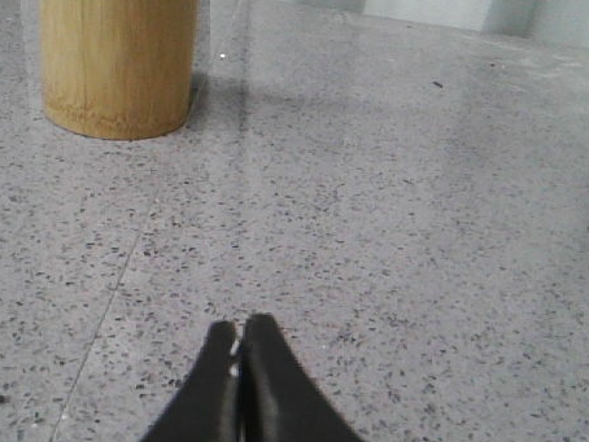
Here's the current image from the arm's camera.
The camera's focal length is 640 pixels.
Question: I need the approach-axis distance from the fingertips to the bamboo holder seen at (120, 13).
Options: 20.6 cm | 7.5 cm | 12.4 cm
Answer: 20.6 cm

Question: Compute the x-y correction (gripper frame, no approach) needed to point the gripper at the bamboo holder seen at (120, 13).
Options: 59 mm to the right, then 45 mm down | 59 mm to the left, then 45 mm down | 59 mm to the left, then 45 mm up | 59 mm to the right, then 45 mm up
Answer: 59 mm to the left, then 45 mm up

